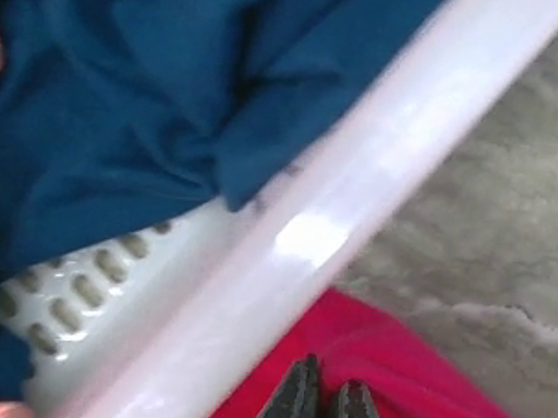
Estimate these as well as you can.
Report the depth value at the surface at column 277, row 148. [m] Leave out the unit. 0.158
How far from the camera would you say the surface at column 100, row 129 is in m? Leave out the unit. 0.193
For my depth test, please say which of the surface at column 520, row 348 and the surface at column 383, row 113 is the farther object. surface at column 520, row 348
